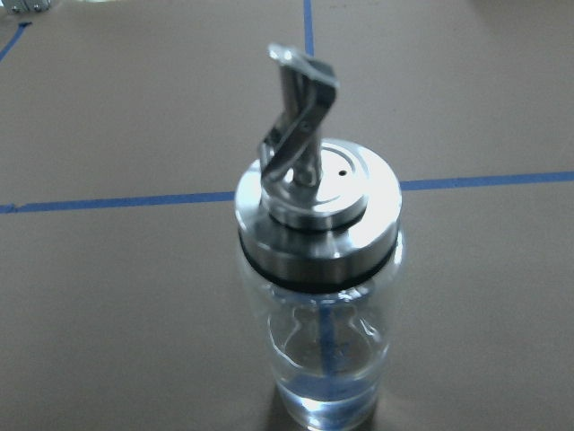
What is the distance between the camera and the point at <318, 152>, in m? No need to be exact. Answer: 0.11
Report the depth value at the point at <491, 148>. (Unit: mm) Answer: 364
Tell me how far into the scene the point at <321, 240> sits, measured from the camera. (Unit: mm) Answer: 114
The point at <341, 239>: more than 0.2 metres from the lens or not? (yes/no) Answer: no
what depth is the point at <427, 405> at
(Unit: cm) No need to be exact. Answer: 24
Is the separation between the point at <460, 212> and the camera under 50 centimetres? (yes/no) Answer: yes
